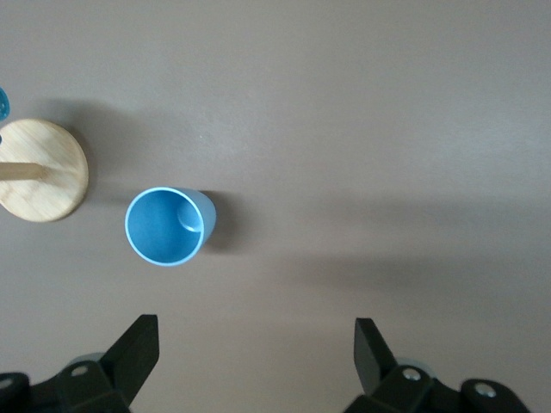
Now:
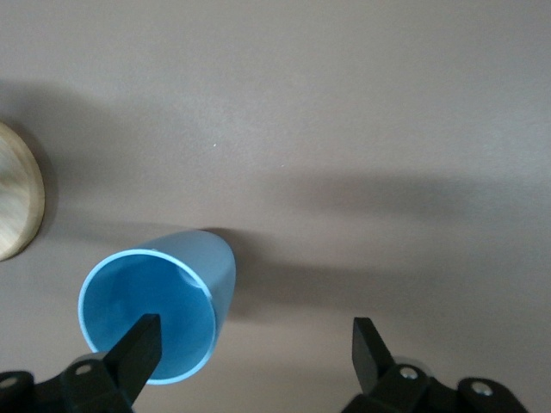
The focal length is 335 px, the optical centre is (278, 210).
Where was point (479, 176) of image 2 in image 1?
[367, 150]
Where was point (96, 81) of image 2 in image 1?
[123, 97]
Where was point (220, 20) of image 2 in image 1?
[202, 58]
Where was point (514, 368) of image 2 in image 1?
[400, 276]
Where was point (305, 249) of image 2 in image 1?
[261, 202]
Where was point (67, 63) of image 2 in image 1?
[104, 86]
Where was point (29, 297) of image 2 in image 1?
[77, 244]
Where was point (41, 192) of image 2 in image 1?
[86, 171]
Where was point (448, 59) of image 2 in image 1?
[343, 78]
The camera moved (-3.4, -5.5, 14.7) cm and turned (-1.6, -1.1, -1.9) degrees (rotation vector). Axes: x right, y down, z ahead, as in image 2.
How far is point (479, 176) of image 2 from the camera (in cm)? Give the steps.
Match in image 1: (367, 150)
Lens distortion: small
Corrected for the turn = (367, 150) rotated by (1.6, 1.1, 1.9) degrees = (377, 143)
Shift in x = 377 − 479 = -102 px
Pixels from centre = 377 − 278 = 99 px
Depth = (focal length × move right − pixels from centre × move ahead) ÷ shift = (335 × (-3.4) − 99 × 14.7) ÷ (-102) = (-1139 − 1455.3) ÷ (-102) = -2594.3 ÷ (-102) = 25.4 cm
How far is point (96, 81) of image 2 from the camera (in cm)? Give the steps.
Match in image 1: (123, 97)
Lens distortion: small
Corrected for the turn = (123, 97) rotated by (1.6, 1.1, 1.9) degrees = (133, 82)
Shift in x = 133 − 96 = 37 px
Pixels from centre = 133 − 278 = -145 px
Depth = (focal length × move right − pixels from centre × move ahead) ÷ shift = (335 × (-3.4) − (-145) × 14.7) ÷ 37 = (-1139 − (-2131.5)) ÷ 37 = 992.5 ÷ 37 = 26.8 cm
